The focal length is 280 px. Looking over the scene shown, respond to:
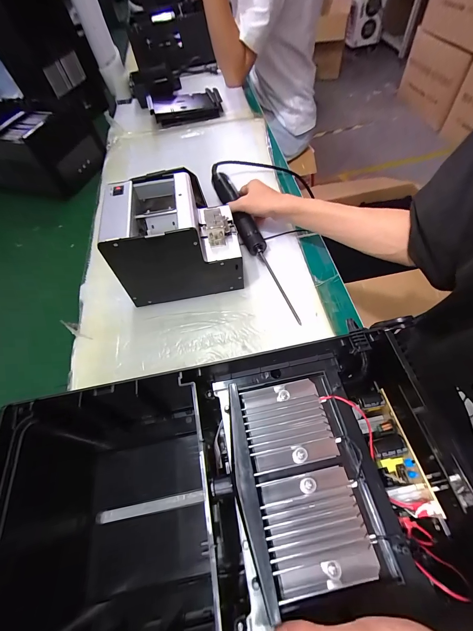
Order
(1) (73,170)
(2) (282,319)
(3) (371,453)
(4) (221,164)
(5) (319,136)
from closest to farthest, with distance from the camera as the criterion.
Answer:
(3) (371,453)
(2) (282,319)
(4) (221,164)
(1) (73,170)
(5) (319,136)

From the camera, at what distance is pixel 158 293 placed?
0.434 metres

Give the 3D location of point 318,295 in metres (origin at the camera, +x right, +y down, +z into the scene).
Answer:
(0.131, -0.032, 0.441)

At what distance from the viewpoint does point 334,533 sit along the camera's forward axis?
0.206 m

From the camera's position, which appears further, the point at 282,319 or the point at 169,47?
the point at 169,47

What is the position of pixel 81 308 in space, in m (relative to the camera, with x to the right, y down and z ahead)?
(-0.264, -0.011, 0.469)

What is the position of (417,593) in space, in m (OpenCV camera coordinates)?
(0.122, 0.187, 0.185)

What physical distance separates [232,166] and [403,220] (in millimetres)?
378

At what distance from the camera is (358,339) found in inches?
9.93

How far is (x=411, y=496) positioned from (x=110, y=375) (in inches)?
14.50

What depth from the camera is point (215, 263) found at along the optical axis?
15.75 inches

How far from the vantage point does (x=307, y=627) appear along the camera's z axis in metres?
0.156

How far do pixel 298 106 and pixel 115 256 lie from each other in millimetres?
1114

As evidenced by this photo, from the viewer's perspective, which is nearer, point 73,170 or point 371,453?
point 371,453

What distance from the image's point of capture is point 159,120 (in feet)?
2.495

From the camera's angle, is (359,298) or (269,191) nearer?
(269,191)

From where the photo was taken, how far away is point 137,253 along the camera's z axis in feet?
1.177

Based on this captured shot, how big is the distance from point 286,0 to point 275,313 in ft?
3.030

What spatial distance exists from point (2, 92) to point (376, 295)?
1.825 meters

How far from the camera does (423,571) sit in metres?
0.194

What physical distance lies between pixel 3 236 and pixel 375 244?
0.725 metres

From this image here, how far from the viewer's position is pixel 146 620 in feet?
0.811

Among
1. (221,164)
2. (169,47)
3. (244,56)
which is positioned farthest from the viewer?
(169,47)
